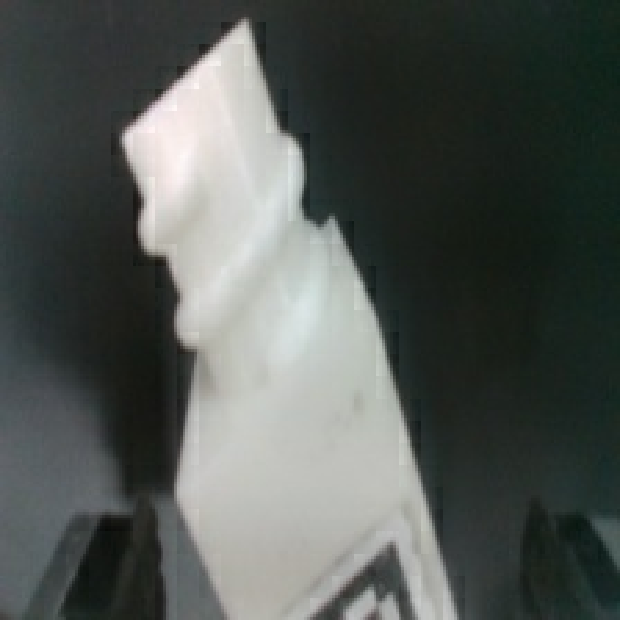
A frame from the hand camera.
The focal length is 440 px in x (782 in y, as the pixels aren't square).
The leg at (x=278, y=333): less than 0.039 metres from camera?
no
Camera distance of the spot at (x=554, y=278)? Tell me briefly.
Maybe 0.098 metres.
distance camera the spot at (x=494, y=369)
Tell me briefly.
About 0.099 metres.
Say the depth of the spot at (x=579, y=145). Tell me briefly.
Roughly 0.093 metres from the viewpoint.
